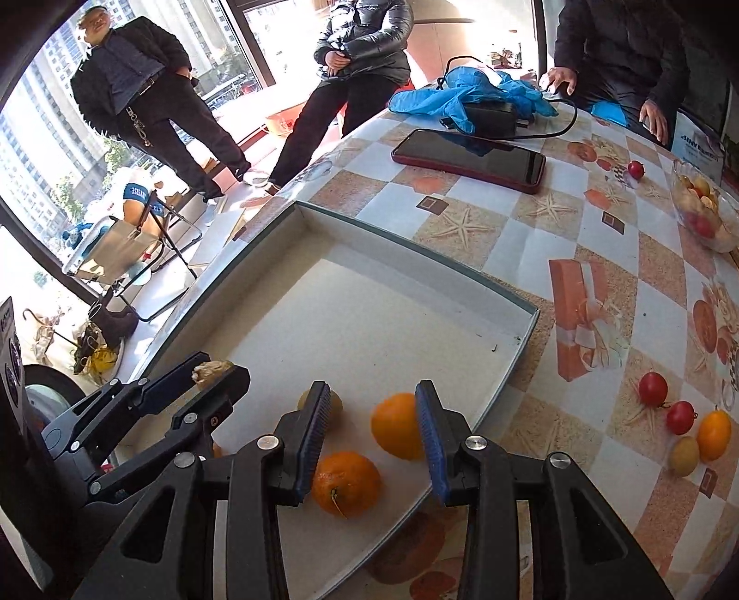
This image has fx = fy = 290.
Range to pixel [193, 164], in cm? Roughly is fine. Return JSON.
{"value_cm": 116}
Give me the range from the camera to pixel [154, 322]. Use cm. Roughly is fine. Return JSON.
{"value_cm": 113}
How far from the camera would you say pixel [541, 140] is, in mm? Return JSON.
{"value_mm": 256}
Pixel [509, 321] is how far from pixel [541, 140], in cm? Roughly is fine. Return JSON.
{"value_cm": 27}
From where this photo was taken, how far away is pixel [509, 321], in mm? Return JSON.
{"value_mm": 155}
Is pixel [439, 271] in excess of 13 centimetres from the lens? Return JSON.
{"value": true}
